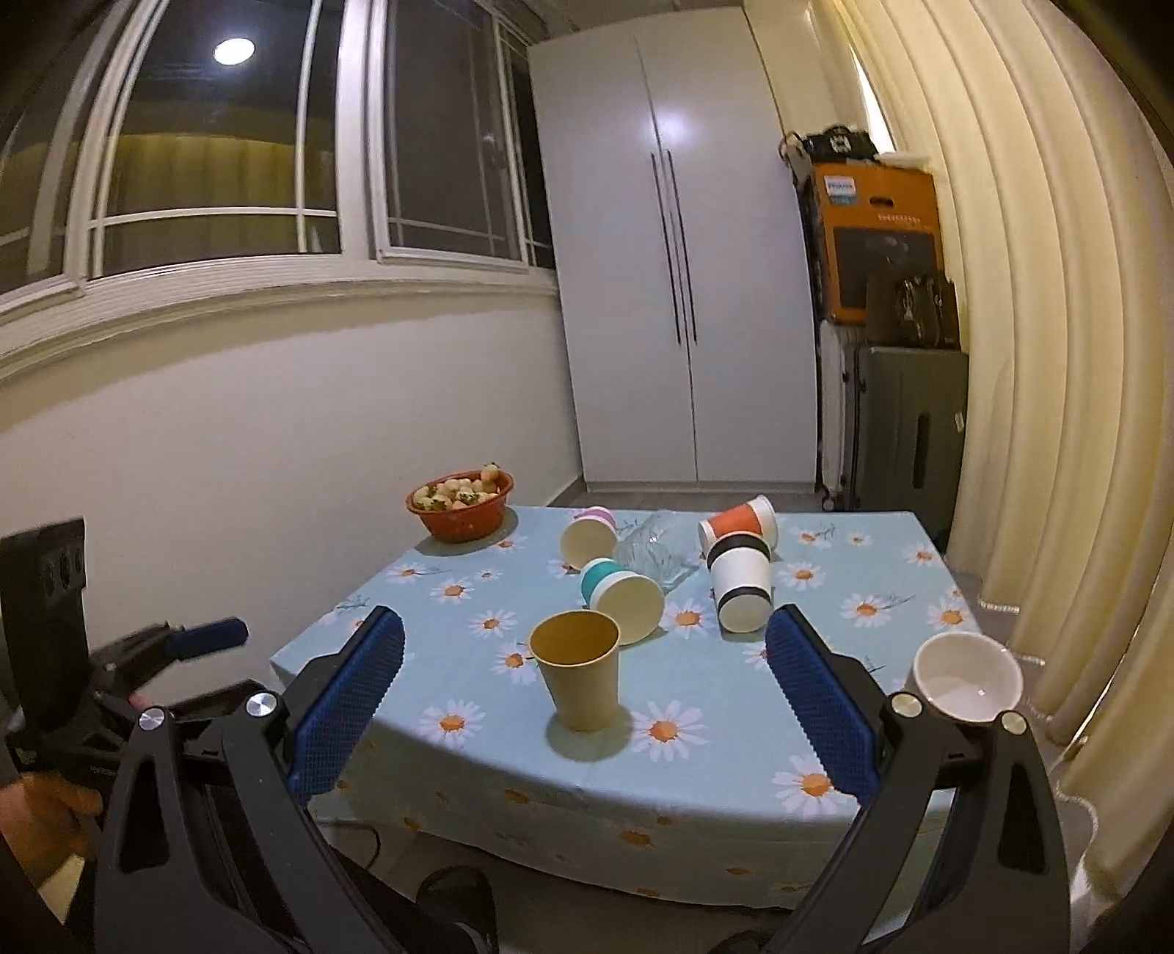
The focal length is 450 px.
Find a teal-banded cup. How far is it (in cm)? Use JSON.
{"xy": [613, 591], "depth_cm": 42.1}
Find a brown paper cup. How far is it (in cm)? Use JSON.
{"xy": [577, 643], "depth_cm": 35.4}
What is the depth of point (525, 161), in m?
1.522
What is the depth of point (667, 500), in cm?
185.5
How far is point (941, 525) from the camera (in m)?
1.058
